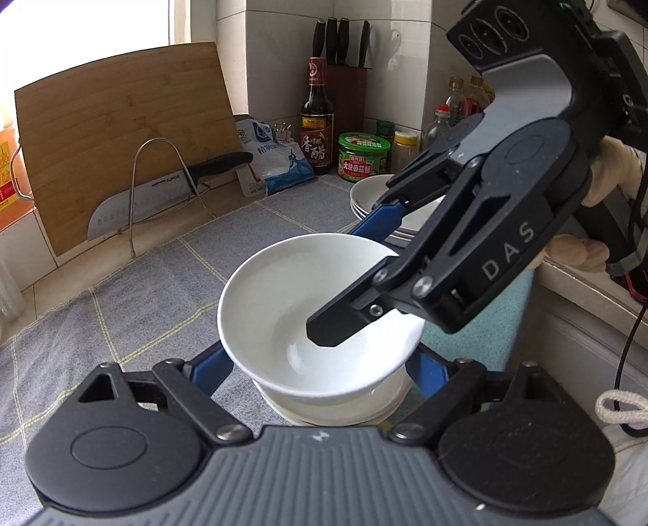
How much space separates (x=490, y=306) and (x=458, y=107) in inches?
18.77

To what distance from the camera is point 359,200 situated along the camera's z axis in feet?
1.433

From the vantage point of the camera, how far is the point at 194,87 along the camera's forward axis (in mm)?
396

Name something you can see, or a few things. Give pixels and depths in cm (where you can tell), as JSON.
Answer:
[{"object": "bamboo cutting board", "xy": [121, 134], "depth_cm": 32.6}, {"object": "white bowl", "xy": [307, 307]}]

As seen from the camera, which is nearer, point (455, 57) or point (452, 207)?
point (452, 207)

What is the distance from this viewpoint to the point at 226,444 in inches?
2.09

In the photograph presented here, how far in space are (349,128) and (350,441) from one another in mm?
655

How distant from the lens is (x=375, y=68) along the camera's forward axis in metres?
0.557

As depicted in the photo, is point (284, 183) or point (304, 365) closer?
point (304, 365)

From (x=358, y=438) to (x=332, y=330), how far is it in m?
0.073

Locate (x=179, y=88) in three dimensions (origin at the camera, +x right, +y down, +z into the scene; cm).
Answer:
(-22.4, -29.0, 37.7)

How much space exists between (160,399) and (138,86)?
452mm

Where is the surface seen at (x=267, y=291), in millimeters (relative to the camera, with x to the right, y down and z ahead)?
(-32, 12, 180)

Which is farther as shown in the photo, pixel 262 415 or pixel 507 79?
pixel 262 415

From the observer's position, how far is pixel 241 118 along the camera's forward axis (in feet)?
1.588

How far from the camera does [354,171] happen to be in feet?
1.835

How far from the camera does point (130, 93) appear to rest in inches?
12.51

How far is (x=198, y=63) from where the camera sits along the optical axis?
0.387 meters
